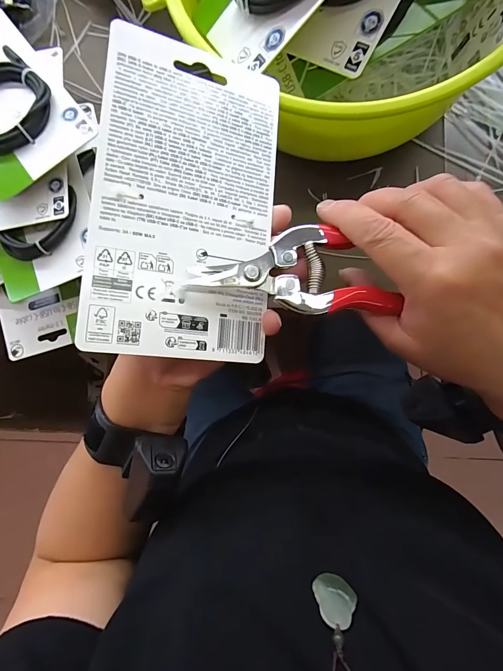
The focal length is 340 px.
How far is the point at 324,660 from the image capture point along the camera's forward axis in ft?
0.526

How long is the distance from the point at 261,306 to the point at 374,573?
0.164 m

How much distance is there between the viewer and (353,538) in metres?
0.209

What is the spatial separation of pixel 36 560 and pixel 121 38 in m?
0.366

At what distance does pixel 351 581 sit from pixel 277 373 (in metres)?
0.839

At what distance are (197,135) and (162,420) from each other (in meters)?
0.185

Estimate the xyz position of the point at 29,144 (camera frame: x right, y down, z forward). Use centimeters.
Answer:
(-18.9, -16.2, 28.7)

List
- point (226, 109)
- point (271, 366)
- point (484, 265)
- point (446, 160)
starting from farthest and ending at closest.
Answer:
point (271, 366) → point (446, 160) → point (226, 109) → point (484, 265)

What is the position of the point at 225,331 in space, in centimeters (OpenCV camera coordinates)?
(-1.5, -0.2, 19.2)

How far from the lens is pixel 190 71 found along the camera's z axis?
198mm

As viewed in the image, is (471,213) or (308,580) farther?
(308,580)

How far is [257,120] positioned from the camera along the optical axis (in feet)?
0.686

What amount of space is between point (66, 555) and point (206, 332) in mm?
219

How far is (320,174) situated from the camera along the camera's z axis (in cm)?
32.5

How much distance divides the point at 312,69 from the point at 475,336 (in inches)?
9.42

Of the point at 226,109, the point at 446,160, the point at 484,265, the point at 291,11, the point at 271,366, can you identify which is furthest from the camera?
the point at 271,366

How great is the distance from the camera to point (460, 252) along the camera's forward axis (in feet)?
0.500

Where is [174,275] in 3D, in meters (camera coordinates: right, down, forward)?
(-0.042, -0.033, 0.184)

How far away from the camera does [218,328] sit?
0.191 metres

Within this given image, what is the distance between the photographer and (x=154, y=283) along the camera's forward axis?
0.181 m

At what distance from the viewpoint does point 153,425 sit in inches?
9.49

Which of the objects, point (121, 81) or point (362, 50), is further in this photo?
point (362, 50)

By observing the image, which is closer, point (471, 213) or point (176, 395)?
point (471, 213)
